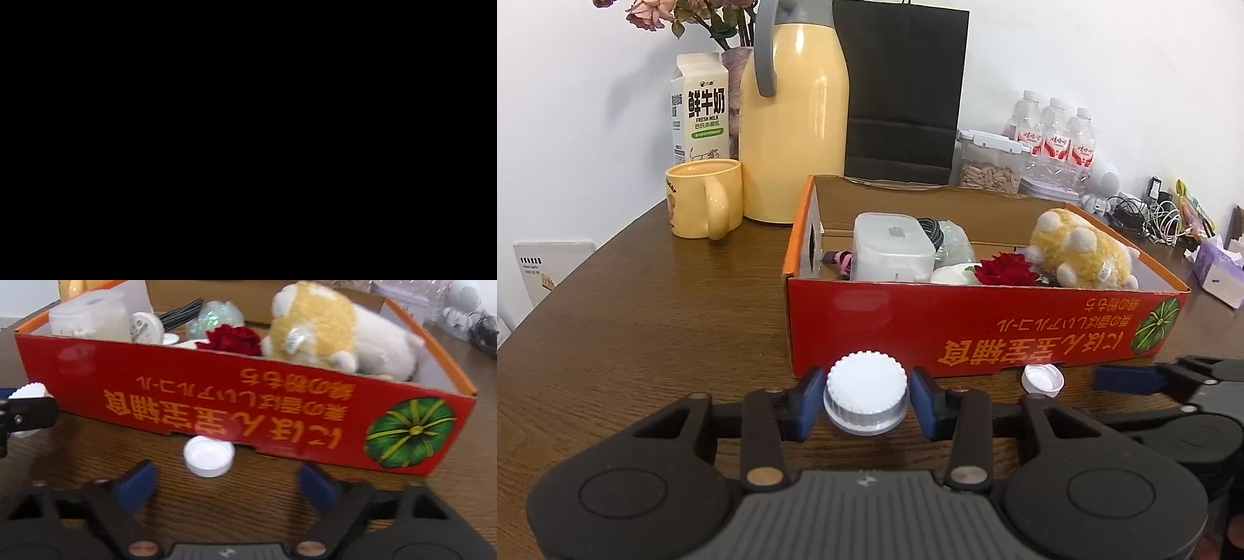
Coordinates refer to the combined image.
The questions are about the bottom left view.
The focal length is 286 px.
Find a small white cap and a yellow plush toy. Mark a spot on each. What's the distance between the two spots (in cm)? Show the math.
Small white cap: at (209, 456), depth ≈ 17.1 cm
Yellow plush toy: at (313, 324), depth ≈ 14.4 cm
Gap in the image plane ≈ 9.4 cm
Depth gap = 17.1 - 14.4 = 2.7 cm
Total distance = √(gap in the image plane² + depth gap²) = √(9.4² + 2.7²) = 9.8 cm
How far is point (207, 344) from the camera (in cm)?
21.5
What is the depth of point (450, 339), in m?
0.422
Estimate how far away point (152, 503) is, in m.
0.152
